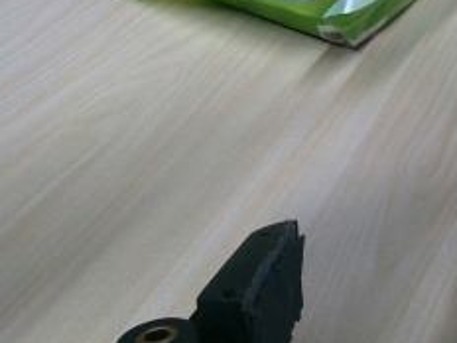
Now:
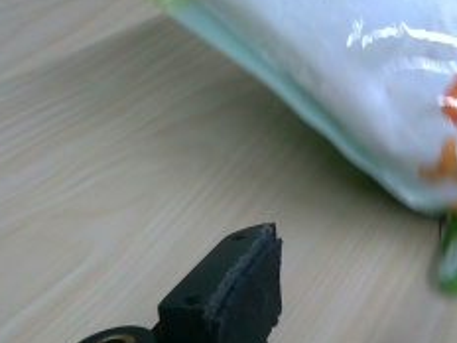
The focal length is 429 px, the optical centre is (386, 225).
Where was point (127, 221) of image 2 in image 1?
[131, 111]
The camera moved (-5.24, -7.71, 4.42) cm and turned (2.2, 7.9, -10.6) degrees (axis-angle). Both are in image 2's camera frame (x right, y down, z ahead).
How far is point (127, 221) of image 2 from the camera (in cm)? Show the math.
In image 1: (131, 111)
Lens distortion: small
With the camera's turn undone = (131, 111) rotated by (-2.2, -7.9, 10.6) degrees = (75, 64)
Shift in y = 64 - 221 = -157 px
Pixels from centre = 64 - 225 = -161 px
Depth = (focal length * move down - pixels from centre * move ahead) / shift = (429 * (-7.71) - (-161) * 4.42) / (-157) = (-3307.59 - (-711.62)) / (-157) = -2595.97 / (-157) = 16.5 cm
